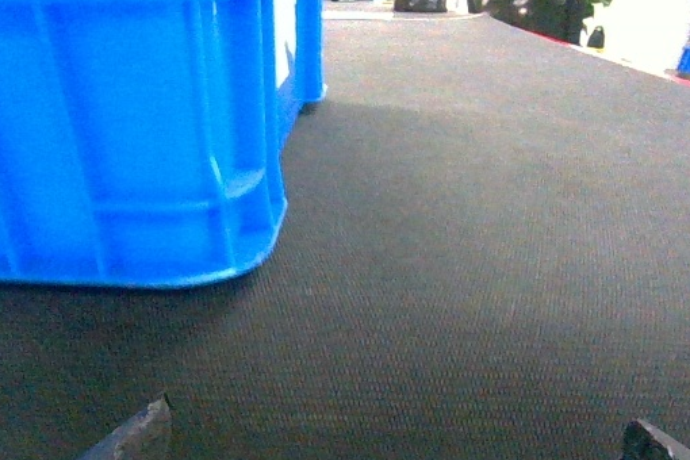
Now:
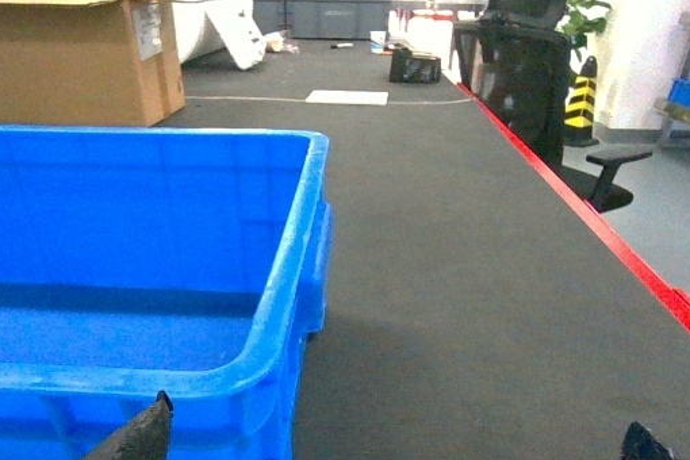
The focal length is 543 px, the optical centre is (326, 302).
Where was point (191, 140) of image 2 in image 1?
out of view
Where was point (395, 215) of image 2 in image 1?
[405, 65]
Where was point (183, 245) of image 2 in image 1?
hidden
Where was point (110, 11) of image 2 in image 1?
out of view
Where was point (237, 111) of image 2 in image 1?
hidden
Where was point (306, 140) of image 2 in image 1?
out of view
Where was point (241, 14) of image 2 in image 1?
out of view
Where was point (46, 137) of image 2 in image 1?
out of view
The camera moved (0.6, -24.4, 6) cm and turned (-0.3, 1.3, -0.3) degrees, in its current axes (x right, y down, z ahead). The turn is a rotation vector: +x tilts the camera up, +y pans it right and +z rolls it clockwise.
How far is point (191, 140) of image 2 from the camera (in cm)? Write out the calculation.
Same point in image 1: out of view, so can't triangulate
Depth by eye ≈ 44.4 cm
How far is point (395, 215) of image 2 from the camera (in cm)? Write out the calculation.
Same point in image 1: (405, 65)
Lens distortion: small
Without the rotation = (405, 65) rotated by (0.3, -1.3, 0.3) degrees = (394, 63)
Parallax in y = 63 - 215 = -152 px
Pixels from centre = 63 - 302 = -239 px
Depth = (focal length * move down - pixels from centre * move ahead) / parallax = (543 * (-24.4) - (-239) * 6) / (-152) = (-13249.2 - (-1434)) / (-152) = -11815.2 / (-152) = 77.7 cm
